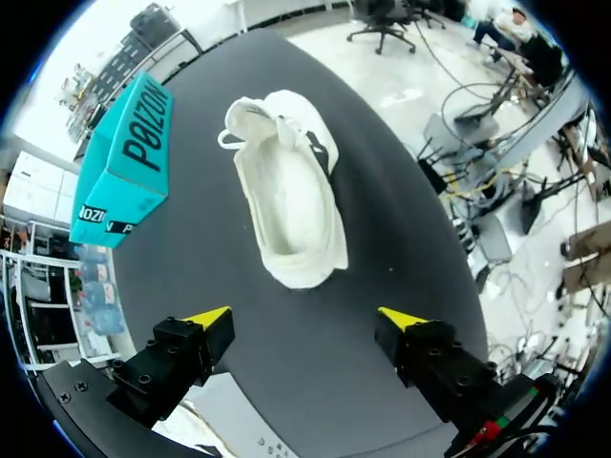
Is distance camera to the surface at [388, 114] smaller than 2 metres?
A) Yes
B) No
A) Yes
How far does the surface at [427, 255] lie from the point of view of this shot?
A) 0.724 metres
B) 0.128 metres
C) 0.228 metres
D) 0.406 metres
C) 0.228 metres
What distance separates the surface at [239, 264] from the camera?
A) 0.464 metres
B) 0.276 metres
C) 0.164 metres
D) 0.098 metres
B) 0.276 metres
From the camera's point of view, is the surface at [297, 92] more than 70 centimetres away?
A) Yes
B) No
B) No
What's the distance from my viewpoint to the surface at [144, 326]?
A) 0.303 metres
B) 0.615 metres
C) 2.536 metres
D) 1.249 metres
A) 0.303 metres
